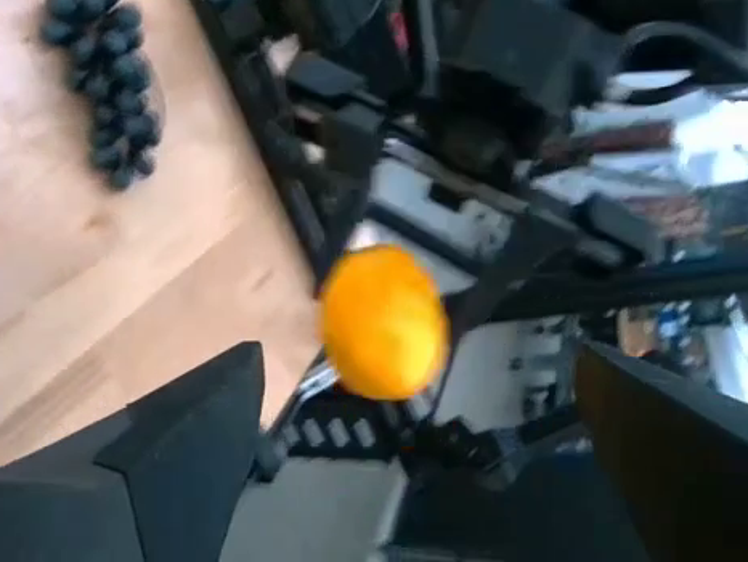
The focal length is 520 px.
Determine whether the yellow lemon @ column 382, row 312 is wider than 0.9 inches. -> yes
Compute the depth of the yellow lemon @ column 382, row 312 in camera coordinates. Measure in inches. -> Its depth is about 8.3 inches.
